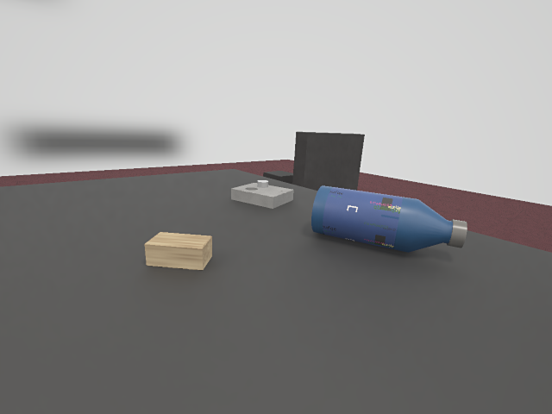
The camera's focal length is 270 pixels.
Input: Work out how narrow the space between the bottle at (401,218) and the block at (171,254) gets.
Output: Around 13 centimeters
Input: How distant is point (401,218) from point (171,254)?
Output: Around 24 centimeters
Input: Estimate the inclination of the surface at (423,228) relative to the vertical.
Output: Around 12°
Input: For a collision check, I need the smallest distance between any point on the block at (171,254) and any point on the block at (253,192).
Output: Around 20 centimeters
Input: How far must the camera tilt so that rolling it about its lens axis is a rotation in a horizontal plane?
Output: Around 73°
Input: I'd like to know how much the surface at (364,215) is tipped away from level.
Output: Around 69°
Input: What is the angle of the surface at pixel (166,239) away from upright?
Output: Around 90°
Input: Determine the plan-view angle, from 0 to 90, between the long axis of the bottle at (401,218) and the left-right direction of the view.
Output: Around 26°
